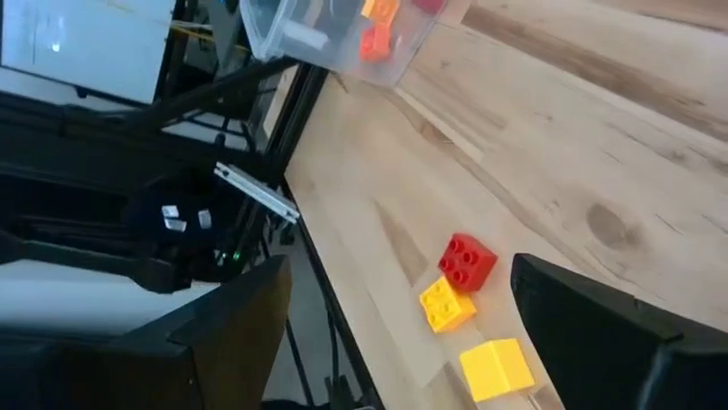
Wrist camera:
As seen from the camera, a string stretched from the gripper to the yellow cube at <496, 369> would run in which direction, right or left?
=> Right.
Suppose the orange block at <375, 35> is moved to where the yellow cube at <496, 369> now sits. Which way does it go in the image, left or right?
=> Right.
